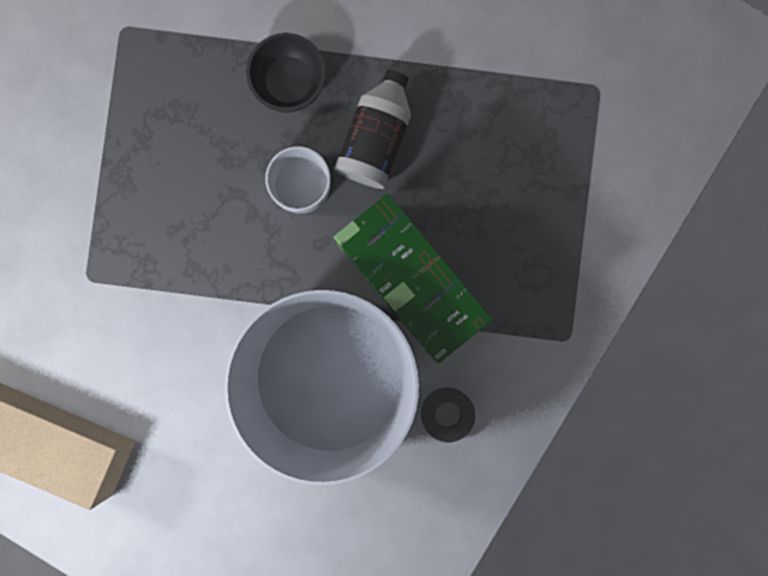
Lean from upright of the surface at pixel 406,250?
about 90 deg
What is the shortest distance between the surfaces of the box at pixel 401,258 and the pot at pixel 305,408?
about 1.1 cm
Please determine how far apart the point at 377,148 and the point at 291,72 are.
about 16.4 cm
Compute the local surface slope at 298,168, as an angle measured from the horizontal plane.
about 0 deg
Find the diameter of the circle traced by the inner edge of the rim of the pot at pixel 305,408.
about 20.2 cm
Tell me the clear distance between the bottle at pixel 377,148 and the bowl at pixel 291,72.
about 4.8 cm
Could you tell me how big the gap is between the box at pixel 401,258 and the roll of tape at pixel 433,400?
about 3.6 cm
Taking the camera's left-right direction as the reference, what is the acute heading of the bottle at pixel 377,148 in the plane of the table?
about 70 deg
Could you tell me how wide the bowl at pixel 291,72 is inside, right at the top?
about 8.8 cm
